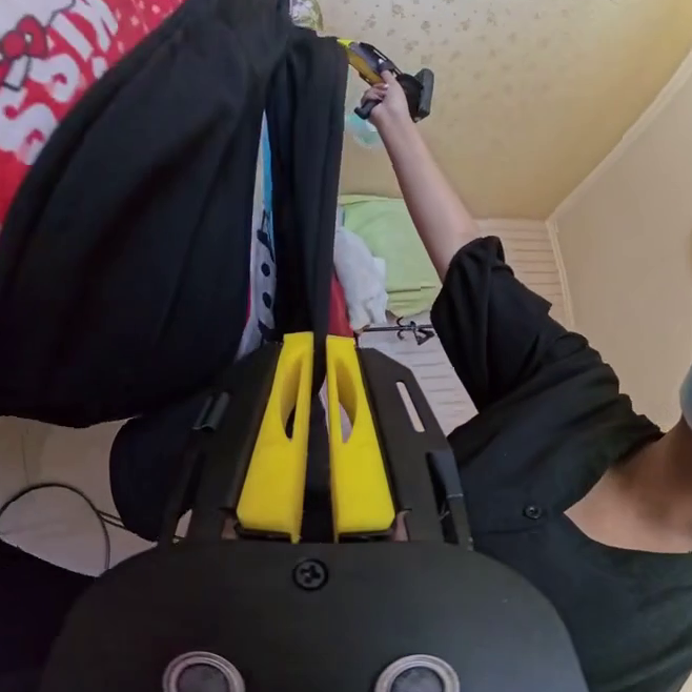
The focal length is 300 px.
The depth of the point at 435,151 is 177.3 centimetres.
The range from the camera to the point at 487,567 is 4.7 centimetres.
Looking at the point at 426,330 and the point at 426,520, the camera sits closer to the point at 426,520.
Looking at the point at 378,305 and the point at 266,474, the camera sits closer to the point at 266,474.
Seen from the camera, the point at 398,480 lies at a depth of 7.0 centimetres.
